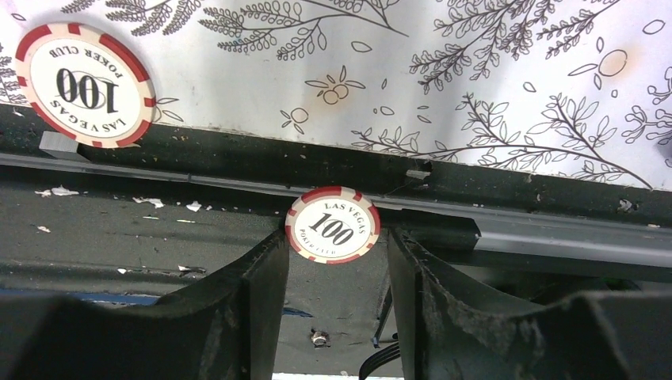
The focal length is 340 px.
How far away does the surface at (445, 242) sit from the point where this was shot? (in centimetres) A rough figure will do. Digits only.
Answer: 16
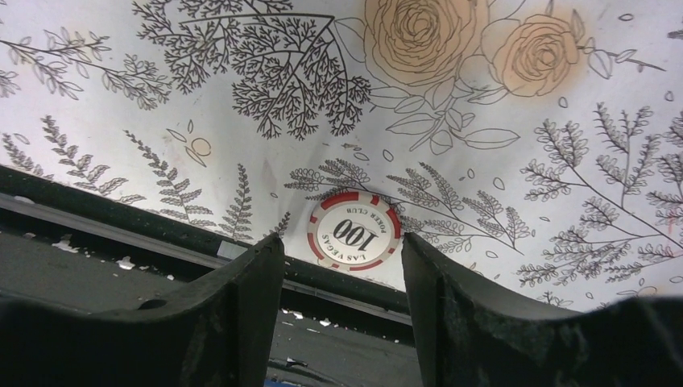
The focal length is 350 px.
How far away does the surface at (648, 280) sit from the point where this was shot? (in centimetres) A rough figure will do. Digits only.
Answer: 17
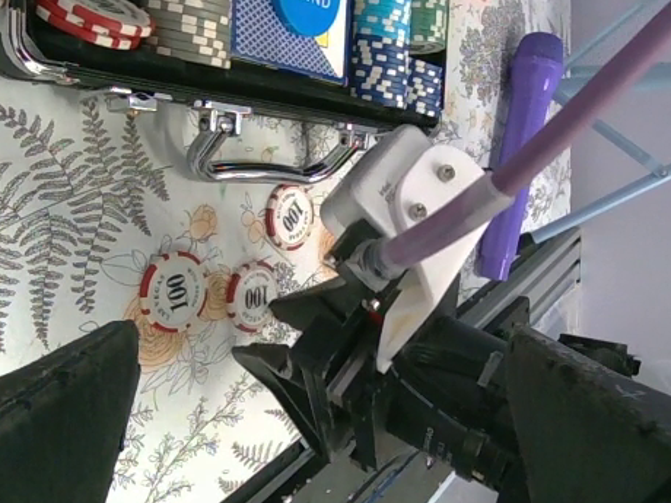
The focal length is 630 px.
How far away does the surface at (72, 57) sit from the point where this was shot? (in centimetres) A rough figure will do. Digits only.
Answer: 21
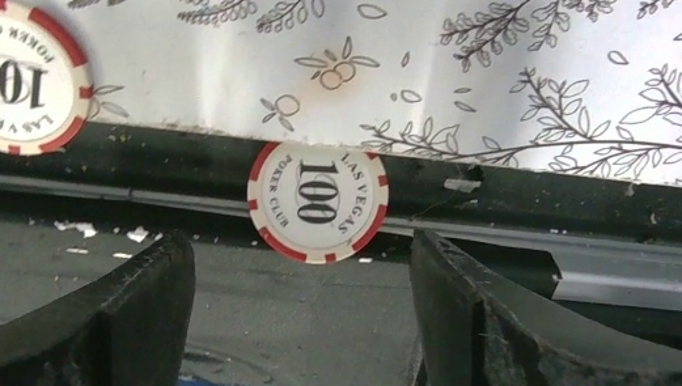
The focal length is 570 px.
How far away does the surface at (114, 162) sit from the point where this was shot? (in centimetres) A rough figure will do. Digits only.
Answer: 17
